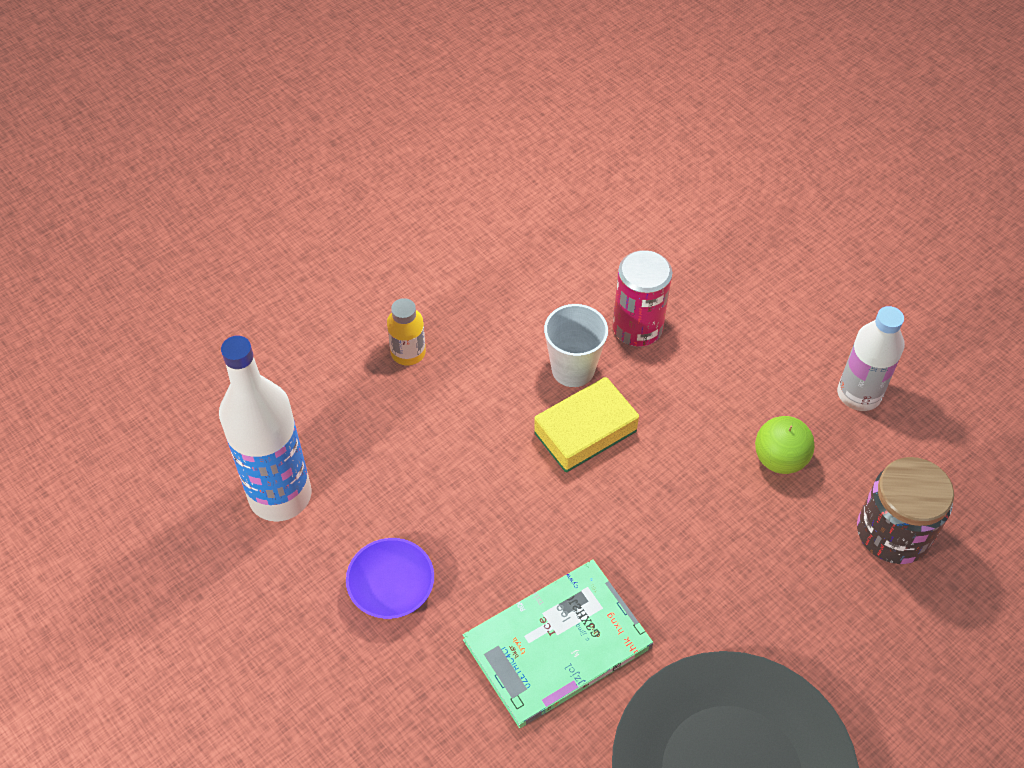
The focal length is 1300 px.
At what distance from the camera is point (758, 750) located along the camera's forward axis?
4.515ft

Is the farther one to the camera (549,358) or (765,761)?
(549,358)

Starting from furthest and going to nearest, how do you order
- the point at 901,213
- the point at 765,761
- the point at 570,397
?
the point at 901,213 → the point at 570,397 → the point at 765,761

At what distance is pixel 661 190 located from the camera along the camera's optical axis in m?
1.824

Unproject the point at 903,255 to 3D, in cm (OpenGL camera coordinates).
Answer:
(53.2, 17.5, -176.0)

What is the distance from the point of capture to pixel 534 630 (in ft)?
4.722

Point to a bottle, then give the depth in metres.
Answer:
[262, 437], 1.378 metres

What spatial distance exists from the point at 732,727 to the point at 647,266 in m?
0.556

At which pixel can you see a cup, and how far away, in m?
(575,337), 1.643 m

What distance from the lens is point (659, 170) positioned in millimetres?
1846

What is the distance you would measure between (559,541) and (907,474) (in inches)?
15.80

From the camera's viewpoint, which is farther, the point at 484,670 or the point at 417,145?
the point at 417,145

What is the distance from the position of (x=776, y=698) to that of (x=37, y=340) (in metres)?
1.022

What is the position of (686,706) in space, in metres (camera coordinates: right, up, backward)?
(0.189, -0.348, -1.399)

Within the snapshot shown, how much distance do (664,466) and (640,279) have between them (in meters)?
0.230

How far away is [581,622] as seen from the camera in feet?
4.739

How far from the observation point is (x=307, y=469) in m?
1.571

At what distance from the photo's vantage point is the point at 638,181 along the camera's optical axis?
6.016 feet

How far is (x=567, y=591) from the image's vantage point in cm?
146.5
